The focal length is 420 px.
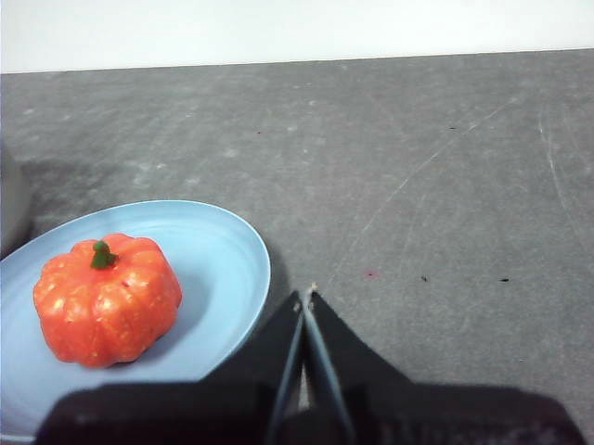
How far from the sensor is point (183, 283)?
0.302 m

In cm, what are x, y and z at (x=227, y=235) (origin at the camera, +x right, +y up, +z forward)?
(-6.0, -1.2, 32.8)

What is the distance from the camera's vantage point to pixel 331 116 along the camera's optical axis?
0.529 metres

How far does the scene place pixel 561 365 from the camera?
23.2cm

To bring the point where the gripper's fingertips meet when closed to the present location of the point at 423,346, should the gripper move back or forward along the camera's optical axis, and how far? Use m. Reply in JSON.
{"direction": "forward", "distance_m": 0.115}

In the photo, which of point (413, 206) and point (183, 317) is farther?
point (413, 206)

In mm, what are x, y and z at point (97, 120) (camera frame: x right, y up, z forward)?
(-279, 136, 568)

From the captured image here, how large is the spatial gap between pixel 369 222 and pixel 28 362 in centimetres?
25.6

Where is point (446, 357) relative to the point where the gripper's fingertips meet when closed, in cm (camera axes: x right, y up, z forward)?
(8.2, -5.3, 10.8)

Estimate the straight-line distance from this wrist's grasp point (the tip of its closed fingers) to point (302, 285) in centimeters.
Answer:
16.4

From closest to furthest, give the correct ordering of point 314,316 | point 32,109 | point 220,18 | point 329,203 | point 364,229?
point 314,316, point 364,229, point 329,203, point 32,109, point 220,18

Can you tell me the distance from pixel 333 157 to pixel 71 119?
1.264 ft

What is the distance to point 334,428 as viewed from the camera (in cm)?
8.2

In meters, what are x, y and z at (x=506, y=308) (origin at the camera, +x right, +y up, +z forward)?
(0.128, -0.055, 0.266)

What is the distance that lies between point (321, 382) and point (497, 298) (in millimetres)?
218

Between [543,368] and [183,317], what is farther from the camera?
[183,317]

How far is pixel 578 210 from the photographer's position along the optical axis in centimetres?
33.8

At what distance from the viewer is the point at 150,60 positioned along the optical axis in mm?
760

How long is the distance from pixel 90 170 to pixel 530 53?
0.661 metres

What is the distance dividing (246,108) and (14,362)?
0.405m

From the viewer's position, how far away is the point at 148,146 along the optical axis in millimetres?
495

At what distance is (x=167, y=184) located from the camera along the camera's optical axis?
42.0 centimetres

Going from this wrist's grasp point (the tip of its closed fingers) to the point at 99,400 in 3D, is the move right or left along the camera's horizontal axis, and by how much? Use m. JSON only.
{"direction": "left", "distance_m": 0.026}

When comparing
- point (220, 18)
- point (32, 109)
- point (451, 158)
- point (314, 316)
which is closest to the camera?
point (314, 316)

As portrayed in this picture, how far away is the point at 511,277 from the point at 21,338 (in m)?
0.326

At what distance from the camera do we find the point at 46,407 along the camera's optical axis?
23.2 centimetres

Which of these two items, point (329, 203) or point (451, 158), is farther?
point (451, 158)
